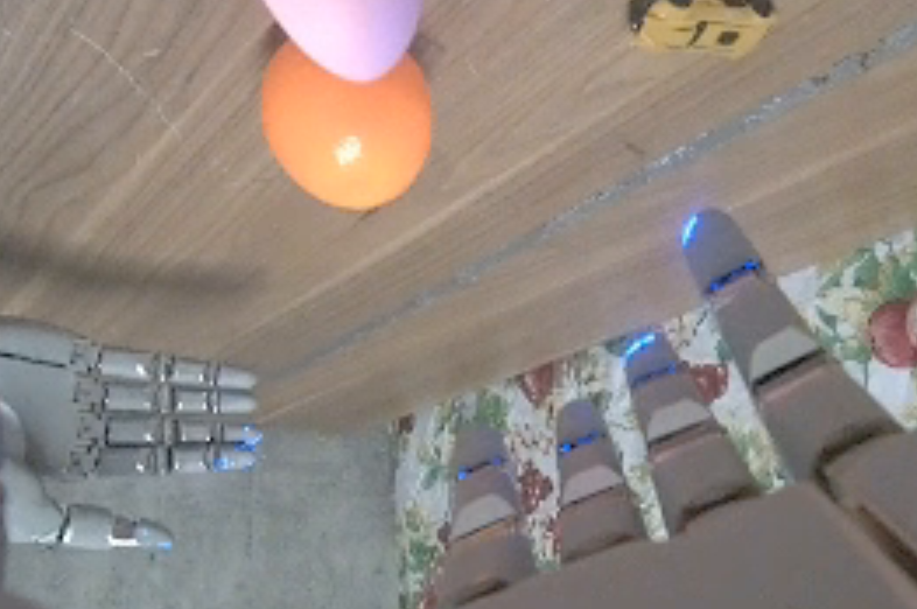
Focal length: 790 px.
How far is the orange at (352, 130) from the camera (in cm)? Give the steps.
Physical span ≈ 6.9 cm
Edges: (264, 118), (427, 141)
Span in pixels = sqrt((427 - 264)^2 + (141 - 118)^2) = 165 px
Distance from the camera = focal length * physical span / span in pixels = 790 * 6.9 / 165 = 33.0 cm
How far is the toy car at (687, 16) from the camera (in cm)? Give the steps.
Physical span ≈ 6.8 cm
Edges: (627, 11), (770, 25)
Span in pixels = sqrt((770 - 627)^2 + (25 - 11)^2) = 144 px
Distance from the camera = focal length * physical span / span in pixels = 790 * 6.8 / 144 = 37.3 cm
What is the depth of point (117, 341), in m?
0.709
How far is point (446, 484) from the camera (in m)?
1.052
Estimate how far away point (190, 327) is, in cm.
69.2
